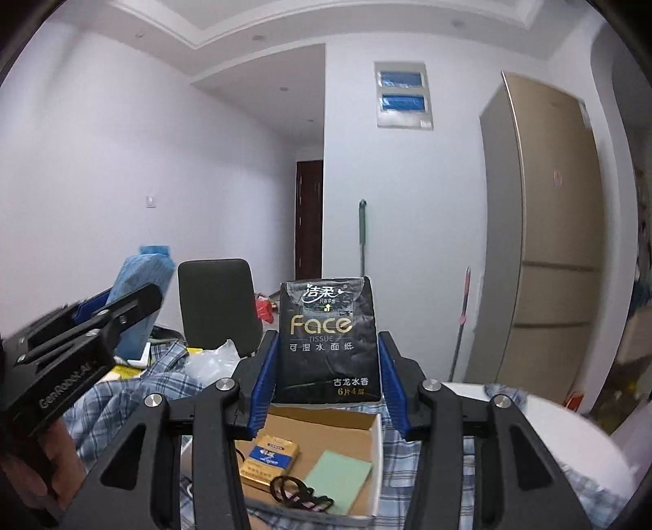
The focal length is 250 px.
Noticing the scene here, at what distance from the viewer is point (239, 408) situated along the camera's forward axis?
6.6 centimetres

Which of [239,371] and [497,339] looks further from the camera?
[497,339]

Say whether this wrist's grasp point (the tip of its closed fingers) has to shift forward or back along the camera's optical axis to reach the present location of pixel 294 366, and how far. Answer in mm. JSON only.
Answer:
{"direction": "back", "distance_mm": 29}

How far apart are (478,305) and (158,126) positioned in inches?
100.87

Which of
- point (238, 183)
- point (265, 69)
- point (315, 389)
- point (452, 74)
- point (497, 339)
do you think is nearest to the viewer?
point (315, 389)

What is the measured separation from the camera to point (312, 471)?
0.251 m

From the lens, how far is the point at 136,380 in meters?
0.336

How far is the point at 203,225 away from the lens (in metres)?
2.136

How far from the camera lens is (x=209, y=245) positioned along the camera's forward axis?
2.246 metres

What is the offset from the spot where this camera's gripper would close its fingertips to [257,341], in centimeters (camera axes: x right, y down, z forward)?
(-35.5, 32.4, 112.2)

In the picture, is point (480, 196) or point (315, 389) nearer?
point (315, 389)

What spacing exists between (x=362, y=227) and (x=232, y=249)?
5.842 ft

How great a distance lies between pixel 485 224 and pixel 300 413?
1.338 metres

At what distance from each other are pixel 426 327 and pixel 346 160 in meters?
1.074

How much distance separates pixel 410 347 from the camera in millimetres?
1393

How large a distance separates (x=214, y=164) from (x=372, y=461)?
8.498 feet

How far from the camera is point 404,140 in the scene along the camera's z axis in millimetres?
1228

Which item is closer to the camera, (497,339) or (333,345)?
(333,345)

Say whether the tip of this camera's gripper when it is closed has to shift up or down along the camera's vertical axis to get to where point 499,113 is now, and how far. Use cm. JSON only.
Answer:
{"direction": "up", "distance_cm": 76.8}

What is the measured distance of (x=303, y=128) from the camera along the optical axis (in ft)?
10.399

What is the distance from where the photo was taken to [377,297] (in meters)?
1.408

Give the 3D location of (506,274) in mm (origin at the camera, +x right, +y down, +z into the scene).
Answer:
(799, 12, 890)

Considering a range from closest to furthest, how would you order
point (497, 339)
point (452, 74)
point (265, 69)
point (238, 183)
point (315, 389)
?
point (315, 389) < point (497, 339) < point (452, 74) < point (265, 69) < point (238, 183)

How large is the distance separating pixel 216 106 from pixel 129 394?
266.5cm

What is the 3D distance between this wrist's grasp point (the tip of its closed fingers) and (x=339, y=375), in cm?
3.3

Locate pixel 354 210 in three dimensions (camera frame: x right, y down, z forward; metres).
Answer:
(0.169, -0.349, 1.374)

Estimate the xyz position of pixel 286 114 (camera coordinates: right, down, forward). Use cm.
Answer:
(-47.9, -196.6, 264.9)
